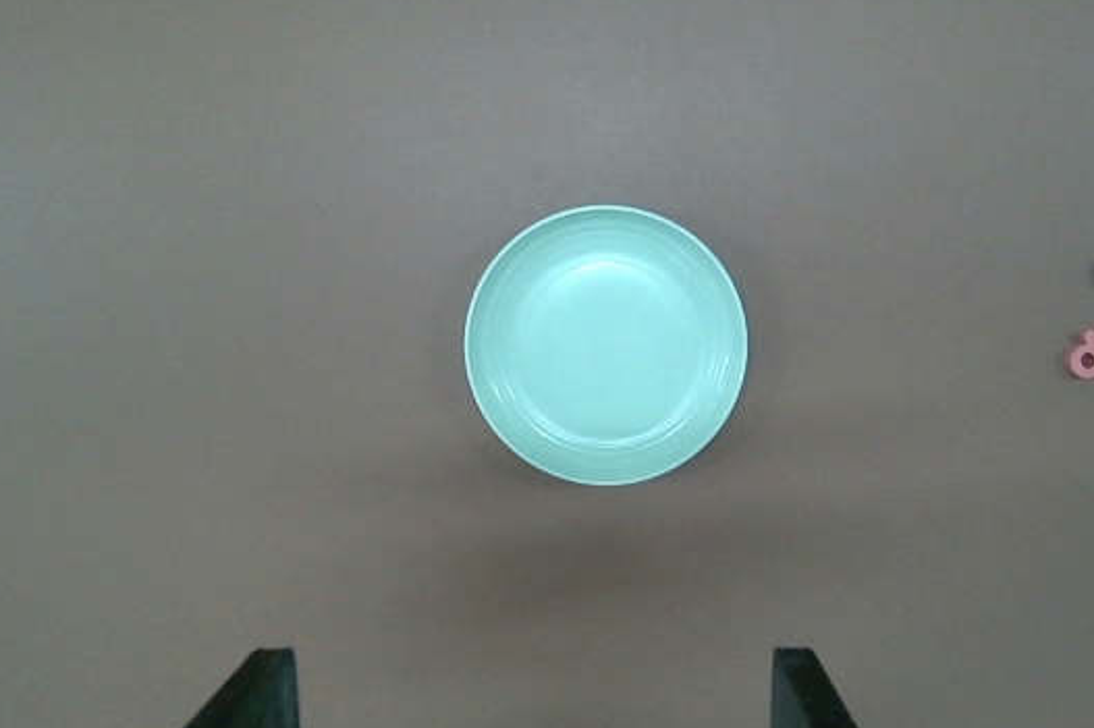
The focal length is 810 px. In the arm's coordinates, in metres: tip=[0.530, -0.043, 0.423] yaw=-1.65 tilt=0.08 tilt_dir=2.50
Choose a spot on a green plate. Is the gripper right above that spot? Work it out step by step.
Green plate: pixel (607, 326)
Going straight down, the gripper lands at: (600, 354)
Gap right in the image ≈ 0.005 m
Gap up in the image ≈ 0.020 m
Image right, in the arm's axes = (cos(yaw), sin(yaw)) = (cos(-1.65), sin(-1.65)) = (-0.079, -0.997)
Image up, in the arm's axes = (-sin(yaw), cos(yaw)) = (0.997, -0.079)
Move = gap right × image right + gap up × image up = 0.005 × (-0.079, -0.997) + 0.020 × (0.997, -0.079) = (0.020, -0.007) m
Goal = tip + move = (0.530, -0.043) + (0.020, -0.007) = (0.550, -0.050) m
Length of the move = √(0.020² + (-0.007)²) = 0.021 m
Lined up (within 0.02 m)? 0.021 ≥ 0.02, so no
